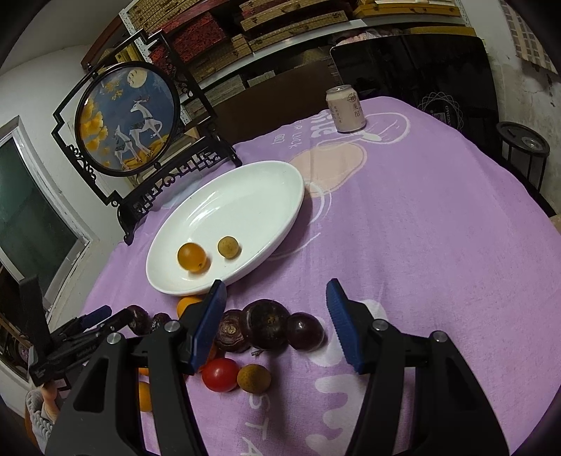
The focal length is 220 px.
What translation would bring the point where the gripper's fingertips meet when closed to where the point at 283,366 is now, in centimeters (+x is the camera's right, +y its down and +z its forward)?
(0.3, 6.9, 1.3)

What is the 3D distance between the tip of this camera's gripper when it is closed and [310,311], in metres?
0.056

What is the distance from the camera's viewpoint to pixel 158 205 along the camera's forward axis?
1.854 ft

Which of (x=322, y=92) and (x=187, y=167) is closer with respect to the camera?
(x=187, y=167)

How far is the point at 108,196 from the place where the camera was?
1.569ft

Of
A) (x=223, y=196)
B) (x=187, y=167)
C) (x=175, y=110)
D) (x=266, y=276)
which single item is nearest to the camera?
(x=266, y=276)

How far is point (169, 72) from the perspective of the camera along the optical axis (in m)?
0.374

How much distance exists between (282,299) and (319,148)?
0.964ft

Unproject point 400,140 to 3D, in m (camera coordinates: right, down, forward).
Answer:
(0.191, -0.138, 0.278)

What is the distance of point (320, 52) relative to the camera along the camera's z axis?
0.846 m

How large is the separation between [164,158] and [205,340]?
1463 mm

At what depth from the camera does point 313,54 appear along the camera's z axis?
85.6cm

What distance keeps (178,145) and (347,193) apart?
4.167ft

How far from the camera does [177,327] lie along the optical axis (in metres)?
0.074

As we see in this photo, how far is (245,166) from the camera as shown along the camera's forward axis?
14.62 inches

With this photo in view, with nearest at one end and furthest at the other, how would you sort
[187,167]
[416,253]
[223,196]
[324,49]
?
[416,253] → [223,196] → [187,167] → [324,49]

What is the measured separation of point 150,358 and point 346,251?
0.176 meters

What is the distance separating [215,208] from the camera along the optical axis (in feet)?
1.207

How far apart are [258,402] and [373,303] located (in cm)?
11.6

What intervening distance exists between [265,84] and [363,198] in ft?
3.391

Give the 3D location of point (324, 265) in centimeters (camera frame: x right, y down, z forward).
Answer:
(4.3, 3.4, 19.5)

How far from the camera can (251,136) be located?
3.782ft

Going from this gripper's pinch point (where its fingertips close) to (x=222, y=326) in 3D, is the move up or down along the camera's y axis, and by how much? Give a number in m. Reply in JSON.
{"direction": "down", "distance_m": 0.049}

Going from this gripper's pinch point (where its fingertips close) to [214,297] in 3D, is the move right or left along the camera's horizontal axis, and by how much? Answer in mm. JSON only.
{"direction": "left", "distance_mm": 33}

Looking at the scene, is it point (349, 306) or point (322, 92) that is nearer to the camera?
point (349, 306)

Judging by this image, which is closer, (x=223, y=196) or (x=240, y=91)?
(x=223, y=196)

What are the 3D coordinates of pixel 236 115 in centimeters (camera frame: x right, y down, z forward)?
(-23.2, -63.6, 108.2)
